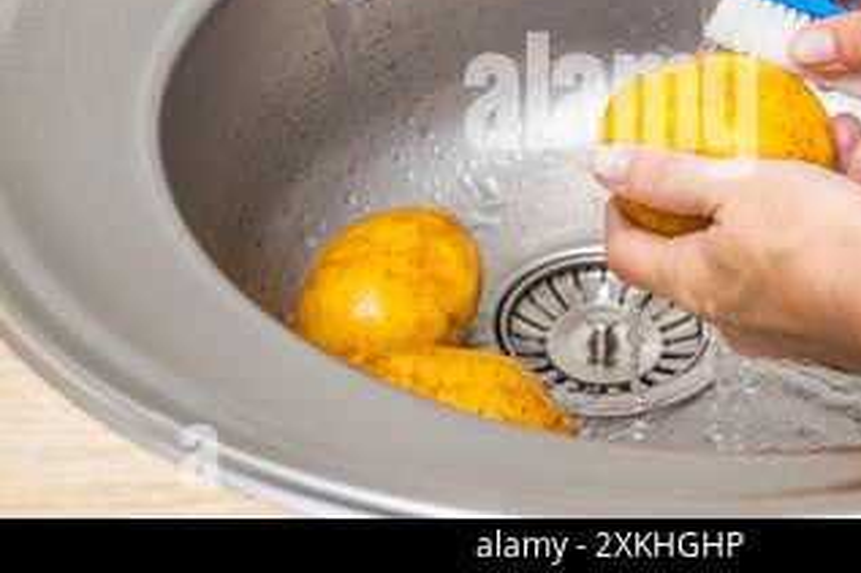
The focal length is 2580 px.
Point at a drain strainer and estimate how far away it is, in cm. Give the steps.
Pixel: (601, 338)
Edge pixels: (503, 294), (707, 384)
Apparent size = √((707 - 503)² + (384 - 294)²) = 223 px
Actual size ≈ 10.9 cm
Depth = focal length · actual size / apparent size = 2580 · 10.9 / 223 = 126.1 cm
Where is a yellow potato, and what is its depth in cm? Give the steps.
Pixel: (718, 120)
Edge pixels: (604, 134), (821, 107)
Apparent size = √((821 - 604)² + (134 - 107)²) = 219 px
Actual size ≈ 8.7 cm
Depth = focal length · actual size / apparent size = 2580 · 8.7 / 219 = 102.5 cm
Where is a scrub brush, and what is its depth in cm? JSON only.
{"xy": [786, 6], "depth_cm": 112.4}
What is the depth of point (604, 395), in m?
1.230
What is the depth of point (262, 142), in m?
1.226
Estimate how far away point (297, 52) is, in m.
1.239
